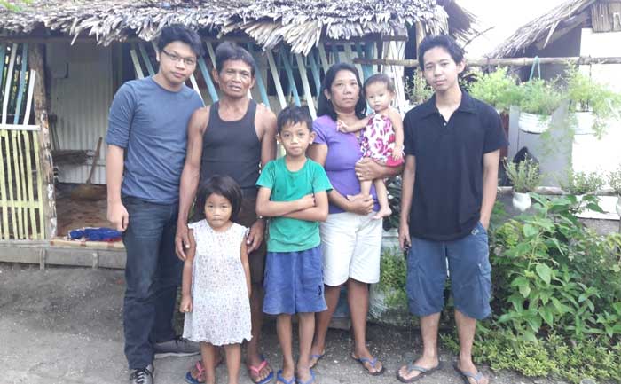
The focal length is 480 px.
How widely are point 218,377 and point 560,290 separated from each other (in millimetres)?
2355

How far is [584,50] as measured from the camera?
619 cm

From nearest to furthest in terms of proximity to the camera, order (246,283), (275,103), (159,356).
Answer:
(246,283), (159,356), (275,103)

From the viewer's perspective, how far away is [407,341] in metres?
3.60

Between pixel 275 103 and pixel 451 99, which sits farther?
pixel 275 103

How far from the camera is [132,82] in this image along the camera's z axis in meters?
2.91

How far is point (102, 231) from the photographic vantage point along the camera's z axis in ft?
17.9

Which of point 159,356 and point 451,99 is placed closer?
point 451,99

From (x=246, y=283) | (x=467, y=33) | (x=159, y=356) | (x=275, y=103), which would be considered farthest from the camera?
(x=467, y=33)

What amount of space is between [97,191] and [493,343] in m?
6.18

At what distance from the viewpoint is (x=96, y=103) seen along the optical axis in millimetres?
7625

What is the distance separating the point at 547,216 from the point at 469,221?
105 centimetres

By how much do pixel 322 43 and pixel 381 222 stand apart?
82.4 inches

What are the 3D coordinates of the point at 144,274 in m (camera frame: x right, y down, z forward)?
(-1.02, 0.51, 2.95)

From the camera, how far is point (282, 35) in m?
4.05

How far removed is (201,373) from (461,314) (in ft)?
5.52

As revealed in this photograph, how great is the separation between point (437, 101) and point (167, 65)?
1.64 m

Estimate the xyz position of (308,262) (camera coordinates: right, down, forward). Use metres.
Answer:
(-0.01, 0.43, 2.89)

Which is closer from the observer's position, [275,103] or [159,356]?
[159,356]

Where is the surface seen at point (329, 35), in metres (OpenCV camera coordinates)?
(0.16, -1.32, 4.06)

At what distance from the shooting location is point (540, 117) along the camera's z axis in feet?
11.3

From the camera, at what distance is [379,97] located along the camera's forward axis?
2990 millimetres

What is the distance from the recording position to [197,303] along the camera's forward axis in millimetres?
2818
